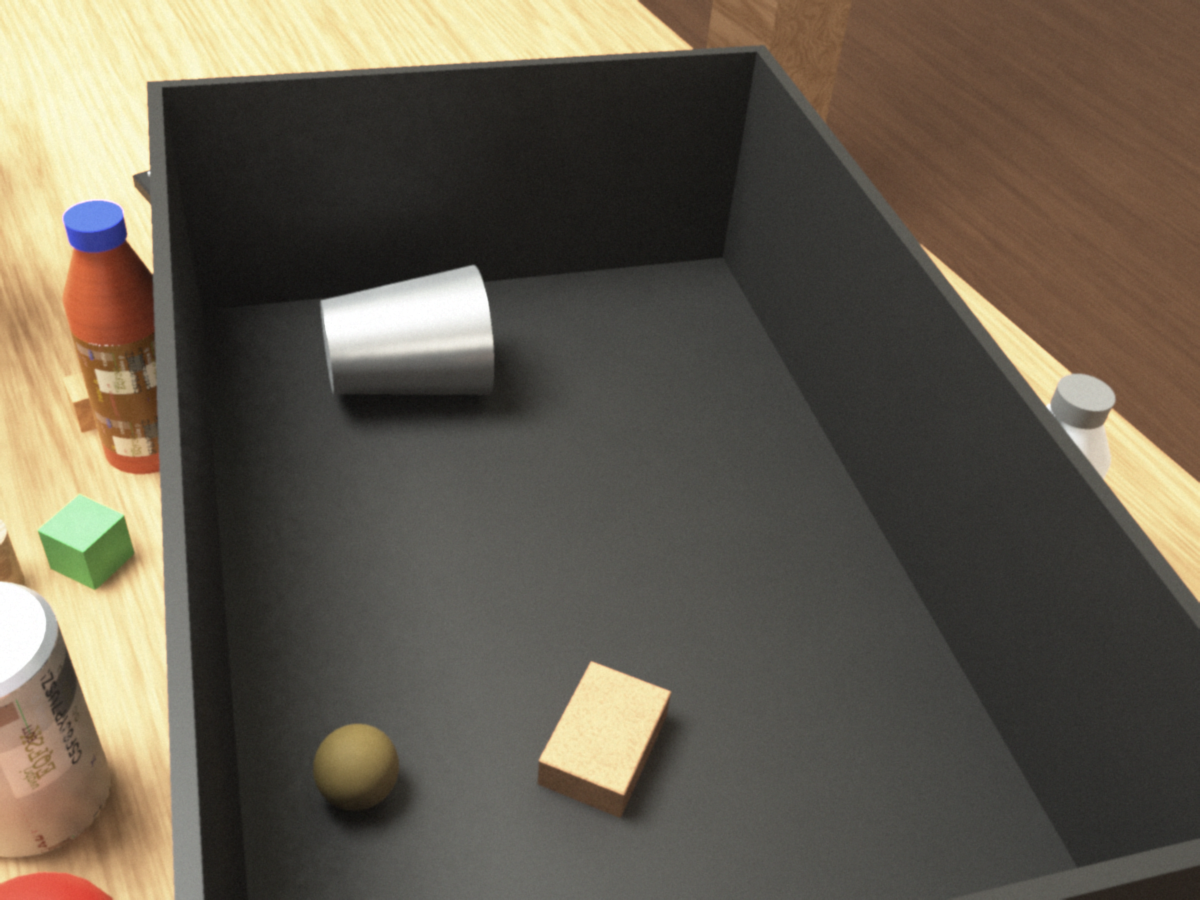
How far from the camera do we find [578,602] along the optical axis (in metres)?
0.703

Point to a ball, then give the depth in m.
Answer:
(356, 767), 0.576 m

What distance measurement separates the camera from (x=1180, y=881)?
0.430m

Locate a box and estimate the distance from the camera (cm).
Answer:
[604, 739], 61.3 cm

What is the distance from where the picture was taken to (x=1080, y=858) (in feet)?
1.975

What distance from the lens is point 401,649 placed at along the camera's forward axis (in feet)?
2.201

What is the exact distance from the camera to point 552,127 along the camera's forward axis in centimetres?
84.4

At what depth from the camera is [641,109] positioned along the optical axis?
33.56 inches

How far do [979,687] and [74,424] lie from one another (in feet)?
1.834

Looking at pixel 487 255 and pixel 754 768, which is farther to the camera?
pixel 487 255

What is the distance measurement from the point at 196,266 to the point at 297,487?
0.635 feet

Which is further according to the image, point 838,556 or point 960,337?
point 838,556

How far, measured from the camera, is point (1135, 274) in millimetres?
2331

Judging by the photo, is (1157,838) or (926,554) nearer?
(1157,838)

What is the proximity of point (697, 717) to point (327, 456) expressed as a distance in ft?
0.929

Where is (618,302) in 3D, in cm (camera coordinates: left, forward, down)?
(-1.3, 90.9, -10.7)

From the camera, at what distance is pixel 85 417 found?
30.36 inches

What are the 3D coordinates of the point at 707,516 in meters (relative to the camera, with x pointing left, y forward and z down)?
(-0.065, 0.759, 0.040)

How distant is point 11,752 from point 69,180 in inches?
23.32
